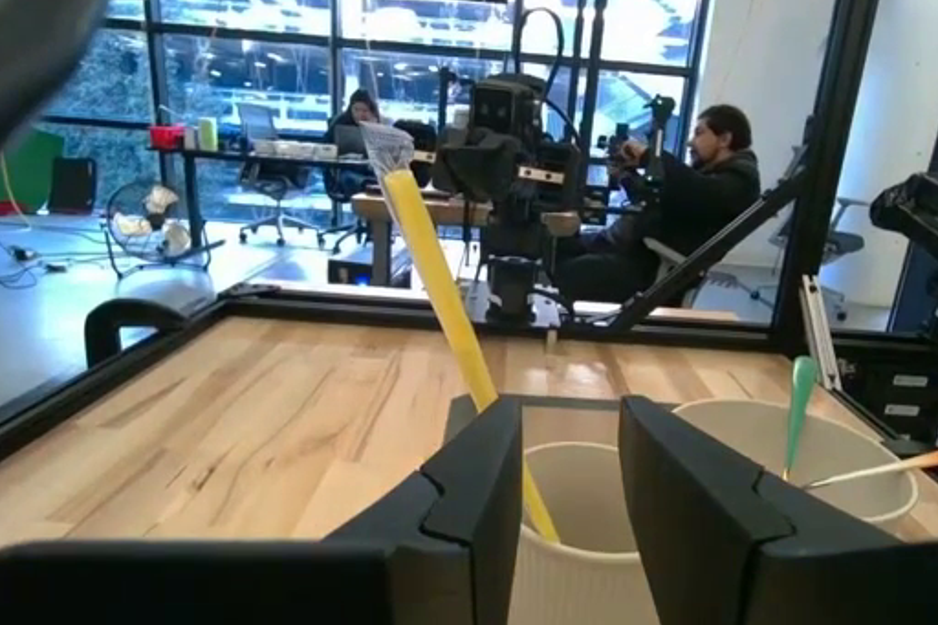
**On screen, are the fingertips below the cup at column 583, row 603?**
No.

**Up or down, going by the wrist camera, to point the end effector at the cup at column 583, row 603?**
Move down in the image.

